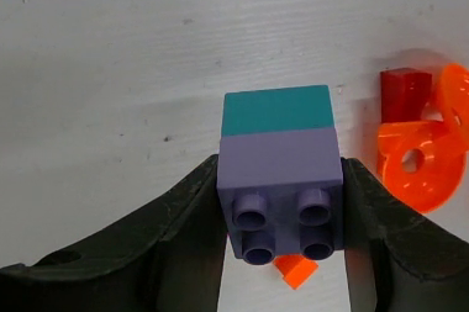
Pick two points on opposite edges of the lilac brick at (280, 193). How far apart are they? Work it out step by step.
Real span: about 3.4 cm
Edges: (275, 133), (285, 253)
Span in pixels = sqrt((285 - 275)^2 + (253 - 133)^2) = 120 px
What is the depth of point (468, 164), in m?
0.27
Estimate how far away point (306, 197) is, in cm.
12.1
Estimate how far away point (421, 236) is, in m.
0.08
